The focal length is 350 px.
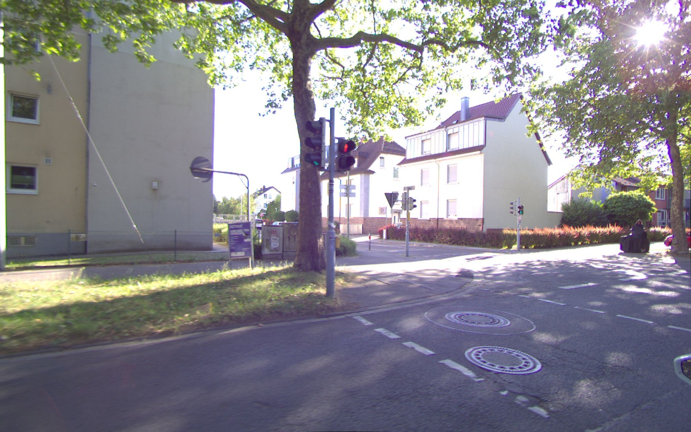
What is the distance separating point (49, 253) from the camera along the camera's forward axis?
13902mm

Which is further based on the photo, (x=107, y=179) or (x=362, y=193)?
(x=362, y=193)

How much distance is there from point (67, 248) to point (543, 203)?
36480 millimetres

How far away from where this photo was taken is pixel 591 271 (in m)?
11.3

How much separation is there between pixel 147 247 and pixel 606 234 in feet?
103

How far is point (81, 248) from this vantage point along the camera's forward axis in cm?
1525

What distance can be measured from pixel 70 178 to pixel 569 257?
21966 mm

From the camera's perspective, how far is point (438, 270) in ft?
37.4

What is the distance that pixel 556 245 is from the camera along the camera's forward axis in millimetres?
23449

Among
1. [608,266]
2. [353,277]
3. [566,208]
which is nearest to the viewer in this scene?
[353,277]

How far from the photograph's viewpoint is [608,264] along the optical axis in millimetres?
13419

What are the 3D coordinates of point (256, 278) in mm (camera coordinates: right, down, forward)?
(-1864, 1168, 7209)

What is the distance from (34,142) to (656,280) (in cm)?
2215

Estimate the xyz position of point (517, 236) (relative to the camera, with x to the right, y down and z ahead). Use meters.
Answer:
(11.05, 1.13, 23.13)

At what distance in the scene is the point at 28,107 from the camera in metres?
16.5

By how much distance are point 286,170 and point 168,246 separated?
49.7m

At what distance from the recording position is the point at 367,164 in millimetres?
42729

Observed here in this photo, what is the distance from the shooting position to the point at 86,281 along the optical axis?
23.7 ft

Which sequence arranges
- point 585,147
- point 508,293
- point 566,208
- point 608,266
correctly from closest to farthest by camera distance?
point 508,293 < point 608,266 < point 585,147 < point 566,208

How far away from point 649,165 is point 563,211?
849 cm

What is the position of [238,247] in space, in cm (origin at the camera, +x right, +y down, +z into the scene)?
(-284, 71, 915)

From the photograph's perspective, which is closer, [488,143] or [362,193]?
[488,143]
